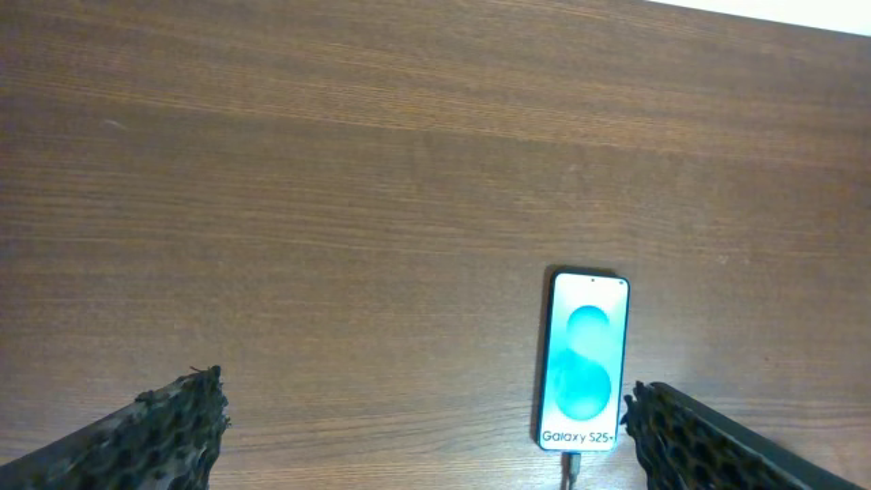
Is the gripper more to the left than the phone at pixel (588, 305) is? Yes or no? yes
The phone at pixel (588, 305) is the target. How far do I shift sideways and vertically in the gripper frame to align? right 0.137 m, then down 0.150 m
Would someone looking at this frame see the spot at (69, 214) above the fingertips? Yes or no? yes
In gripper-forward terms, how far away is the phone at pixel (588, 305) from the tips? about 0.262 m
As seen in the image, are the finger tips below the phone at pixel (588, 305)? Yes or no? yes
